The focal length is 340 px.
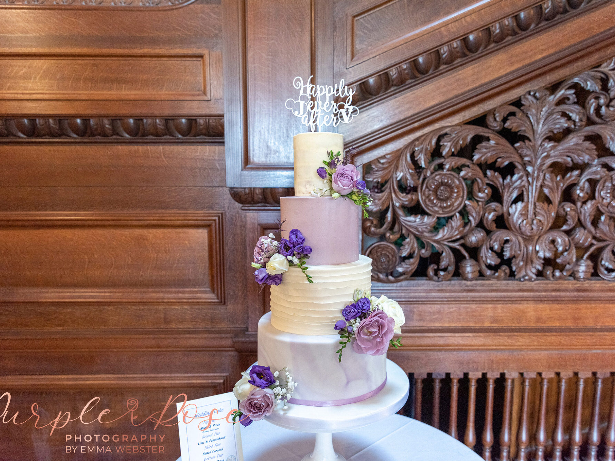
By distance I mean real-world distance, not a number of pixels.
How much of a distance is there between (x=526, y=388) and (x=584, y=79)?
119 centimetres

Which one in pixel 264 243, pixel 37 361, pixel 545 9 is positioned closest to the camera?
pixel 264 243

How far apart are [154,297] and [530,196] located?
60.0 inches

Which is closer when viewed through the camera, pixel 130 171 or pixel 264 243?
pixel 264 243

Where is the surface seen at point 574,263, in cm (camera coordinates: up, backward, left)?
(-13, -130, -103)

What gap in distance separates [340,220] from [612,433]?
4.72 feet

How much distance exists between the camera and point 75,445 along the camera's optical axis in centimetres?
143

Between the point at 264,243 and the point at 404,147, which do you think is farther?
the point at 404,147

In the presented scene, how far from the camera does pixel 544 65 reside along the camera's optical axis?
4.05ft

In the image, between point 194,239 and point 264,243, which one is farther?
point 194,239

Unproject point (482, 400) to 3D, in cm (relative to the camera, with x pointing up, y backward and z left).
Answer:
(-76, -151, -78)

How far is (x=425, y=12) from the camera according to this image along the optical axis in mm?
1229

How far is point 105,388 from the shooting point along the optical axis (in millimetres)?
1419

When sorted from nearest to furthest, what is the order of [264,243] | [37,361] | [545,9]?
1. [264,243]
2. [545,9]
3. [37,361]

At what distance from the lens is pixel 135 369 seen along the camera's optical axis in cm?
141

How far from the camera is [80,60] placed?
53.2 inches

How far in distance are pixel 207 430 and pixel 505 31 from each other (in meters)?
1.62

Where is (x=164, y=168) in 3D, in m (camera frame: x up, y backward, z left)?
(0.25, -1.41, 0.58)

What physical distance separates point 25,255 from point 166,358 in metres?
0.71

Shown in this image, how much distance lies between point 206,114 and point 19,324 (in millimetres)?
1153

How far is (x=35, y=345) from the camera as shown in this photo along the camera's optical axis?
1.42 m

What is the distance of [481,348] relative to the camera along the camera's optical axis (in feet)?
4.21

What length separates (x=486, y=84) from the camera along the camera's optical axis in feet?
4.07
